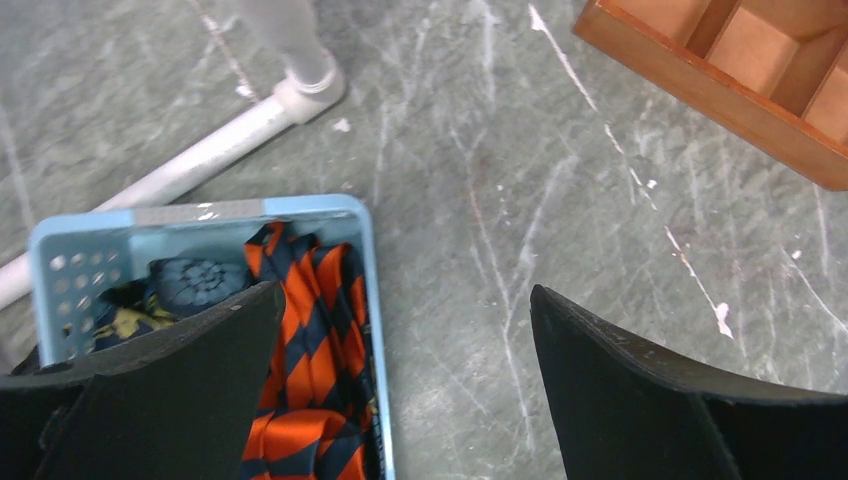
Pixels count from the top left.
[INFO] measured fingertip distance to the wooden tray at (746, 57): 383 millimetres
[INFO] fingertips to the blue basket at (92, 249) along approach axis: 103 millimetres
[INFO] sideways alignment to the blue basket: left by 227 millimetres
